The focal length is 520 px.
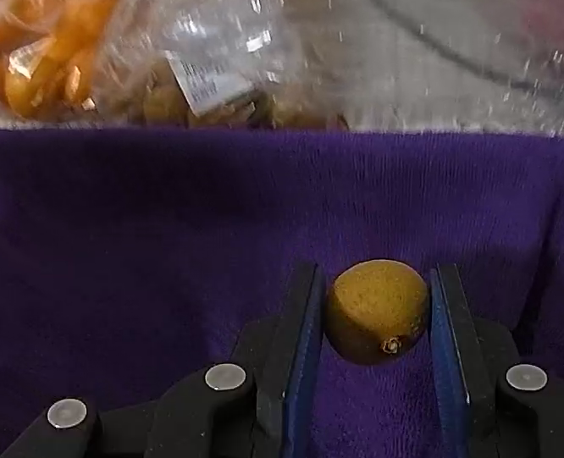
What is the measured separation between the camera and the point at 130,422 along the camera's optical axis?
0.078 meters

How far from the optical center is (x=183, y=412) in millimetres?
74

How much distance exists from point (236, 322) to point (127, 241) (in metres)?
0.057

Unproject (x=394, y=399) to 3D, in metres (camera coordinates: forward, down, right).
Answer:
(0.153, 0.053, 0.032)

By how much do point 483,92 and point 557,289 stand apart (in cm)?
8.0

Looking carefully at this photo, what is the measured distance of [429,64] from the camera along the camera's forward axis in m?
0.184

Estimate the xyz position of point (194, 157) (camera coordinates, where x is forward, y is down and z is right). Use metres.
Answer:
(0.182, -0.025, -0.031)

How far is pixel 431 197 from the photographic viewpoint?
164 mm

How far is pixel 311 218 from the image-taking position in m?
0.180

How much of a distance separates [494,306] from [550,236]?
29mm

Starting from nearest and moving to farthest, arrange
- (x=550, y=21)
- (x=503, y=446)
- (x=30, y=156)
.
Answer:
(x=503, y=446), (x=550, y=21), (x=30, y=156)

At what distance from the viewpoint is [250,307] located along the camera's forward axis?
7.00 inches

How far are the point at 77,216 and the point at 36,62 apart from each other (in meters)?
0.087

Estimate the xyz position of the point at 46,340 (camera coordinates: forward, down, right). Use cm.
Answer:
(18.6, 4.5, -9.2)

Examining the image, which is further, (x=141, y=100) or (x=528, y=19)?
(x=141, y=100)

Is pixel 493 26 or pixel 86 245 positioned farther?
pixel 86 245

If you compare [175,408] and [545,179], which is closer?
[175,408]

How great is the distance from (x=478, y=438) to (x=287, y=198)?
0.397 feet

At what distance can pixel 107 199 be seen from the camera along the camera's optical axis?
199 mm

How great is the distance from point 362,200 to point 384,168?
0.013 m

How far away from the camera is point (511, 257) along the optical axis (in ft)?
0.505

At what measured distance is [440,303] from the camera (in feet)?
0.324

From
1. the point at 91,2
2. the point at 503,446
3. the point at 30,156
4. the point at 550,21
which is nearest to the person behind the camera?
the point at 503,446
